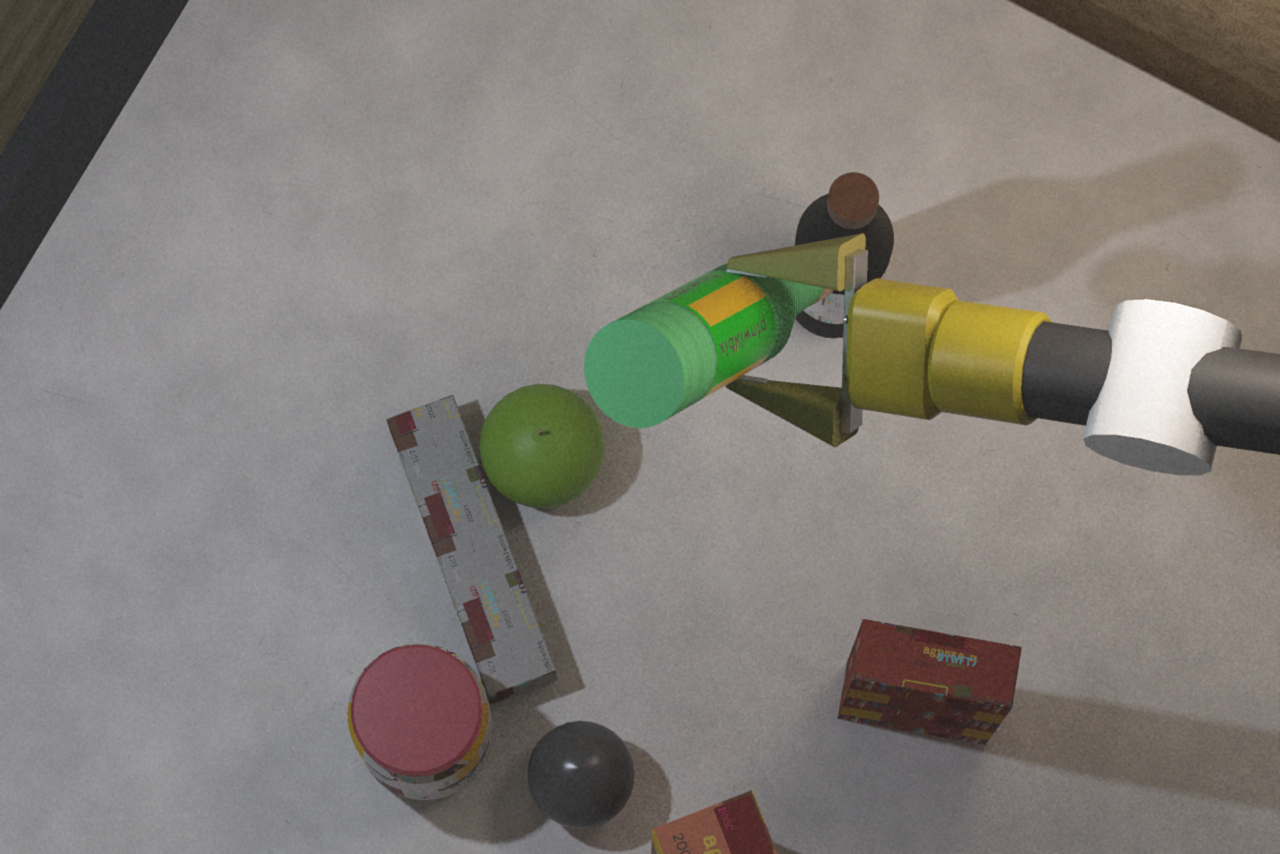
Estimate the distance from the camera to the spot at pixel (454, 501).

2.35 m

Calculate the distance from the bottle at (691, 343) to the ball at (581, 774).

0.39 m

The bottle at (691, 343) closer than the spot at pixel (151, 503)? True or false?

true

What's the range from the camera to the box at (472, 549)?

2.34 m

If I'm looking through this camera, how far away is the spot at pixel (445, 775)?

2.26 m

